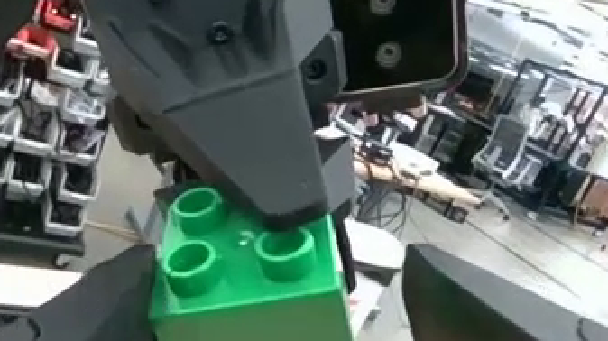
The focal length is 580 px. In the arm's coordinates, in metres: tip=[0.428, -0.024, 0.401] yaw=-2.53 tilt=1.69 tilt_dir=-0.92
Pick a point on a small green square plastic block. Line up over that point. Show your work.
Small green square plastic block: at (249, 305)
Spot straight below the gripper: (279, 267)
Gap right in the picture ≈ -0.006 m
Gap up in the picture ≈ -0.017 m
Picture right, in the arm's axes = (cos(yaw), sin(yaw)) = (cos(-2.53), sin(-2.53)) = (-0.819, -0.574)
Picture up, in the arm's axes = (-sin(yaw), cos(yaw)) = (0.574, -0.819)
Move = gap right * picture right + gap up * picture up = -0.006 * (-0.819, -0.574) + (-0.017) * (0.574, -0.819) = (-0.005, 0.017) m
Target = tip + move = (0.428, -0.024) + (-0.005, 0.017) = (0.423, -0.007) m
Distance to move = sqrt((-0.005)^2 + 0.017^2) = 0.018 m
Already lined up (within 0.02 m)? 0.018 < 0.02, so yes
